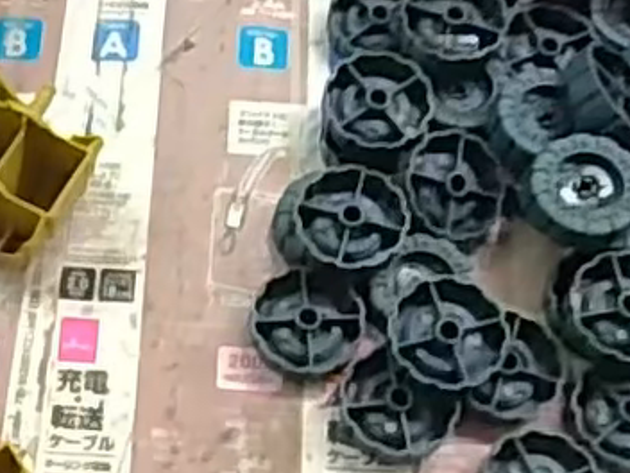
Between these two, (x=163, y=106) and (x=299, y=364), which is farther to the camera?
(x=163, y=106)

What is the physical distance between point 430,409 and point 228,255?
92 mm

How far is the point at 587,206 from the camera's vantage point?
1.275ft

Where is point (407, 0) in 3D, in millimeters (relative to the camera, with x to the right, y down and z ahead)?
(35, -91, 438)

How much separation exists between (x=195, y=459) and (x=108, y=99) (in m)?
0.148

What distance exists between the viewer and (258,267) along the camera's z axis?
15.75 inches

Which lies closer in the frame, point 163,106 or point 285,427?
point 285,427

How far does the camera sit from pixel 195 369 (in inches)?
14.99

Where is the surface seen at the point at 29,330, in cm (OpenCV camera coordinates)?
(-10.2, 3.3, 38.1)

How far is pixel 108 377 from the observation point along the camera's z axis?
1.236ft

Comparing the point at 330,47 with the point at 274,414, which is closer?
the point at 274,414

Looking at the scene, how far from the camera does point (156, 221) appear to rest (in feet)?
1.330

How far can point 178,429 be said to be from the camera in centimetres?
37.1

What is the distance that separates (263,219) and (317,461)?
3.67 inches

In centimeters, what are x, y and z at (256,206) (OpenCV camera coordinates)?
(-2.2, -1.1, 41.1)

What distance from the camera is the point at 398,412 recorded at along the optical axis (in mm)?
370

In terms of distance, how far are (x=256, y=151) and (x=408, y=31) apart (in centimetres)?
7.4

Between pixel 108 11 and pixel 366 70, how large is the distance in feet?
0.361

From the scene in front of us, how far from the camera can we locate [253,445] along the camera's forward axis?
37.2 centimetres

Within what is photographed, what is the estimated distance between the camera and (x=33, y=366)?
37.5 cm

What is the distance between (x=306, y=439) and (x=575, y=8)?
20.4cm
